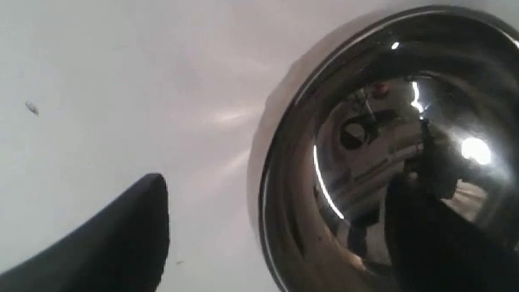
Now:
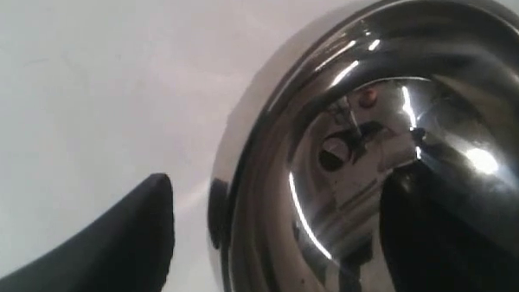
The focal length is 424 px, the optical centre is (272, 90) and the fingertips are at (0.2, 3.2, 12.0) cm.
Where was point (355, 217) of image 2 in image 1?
[367, 188]
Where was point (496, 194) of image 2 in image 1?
[490, 178]
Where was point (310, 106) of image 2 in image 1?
[333, 95]
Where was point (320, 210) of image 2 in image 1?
[337, 179]
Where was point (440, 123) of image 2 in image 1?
[444, 114]
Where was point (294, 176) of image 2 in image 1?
[317, 151]
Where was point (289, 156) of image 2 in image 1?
[313, 136]
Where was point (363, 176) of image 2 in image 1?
[376, 155]
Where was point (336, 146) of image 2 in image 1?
[354, 128]
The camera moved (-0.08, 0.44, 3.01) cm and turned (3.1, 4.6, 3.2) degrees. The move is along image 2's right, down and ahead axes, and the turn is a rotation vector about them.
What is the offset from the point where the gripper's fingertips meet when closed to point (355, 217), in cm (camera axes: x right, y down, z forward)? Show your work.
In image 1: (367, 188)
Lens distortion: small, but the shift is too small to rely on once the turn is undone
Depth: about 13.6 cm
Right of the camera = (x - centre x) * depth / focal length = (355 - 272) * 13.6 / 424 = 2.7 cm
Down from the camera = (y - centre y) * depth / focal length = (217 - 90) * 13.6 / 424 = 4.1 cm
From the fingertips = (right, down, depth) - fingertips = (2.7, 4.1, 13.6) - (0.2, 3.2, 12.0) = (2.5, 0.9, 1.6) cm
Between the fingers? maybe
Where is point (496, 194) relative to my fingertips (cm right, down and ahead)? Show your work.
In image 1: (490, 178)
Lens distortion: small
Corrected for the turn = (490, 178) rotated by (-3.1, -4.6, -3.2) degrees = (456, 187)
Disparity in x = 456 - 496 = -40 px
Pixels from centre = 456 - 272 = 184 px
Depth = (focal length * move right - pixels from centre * move ahead) / disparity = (424 * (-0.08) - 184 * 3.01) / (-40) = (-33.92 - 553.84) / (-40) = -587.76 / (-40) = 14.7 cm
Right of the camera = (x - centre x) * depth / focal length = (496 - 272) * 14.7 / 424 = 7.8 cm
Down from the camera = (y - centre y) * depth / focal length = (194 - 90) * 14.7 / 424 = 3.6 cm
From the fingertips = (right, down, depth) - fingertips = (7.8, 3.6, 14.7) - (0.2, 3.2, 12.0) = (7.6, 0.4, 2.7) cm
Between the fingers? no
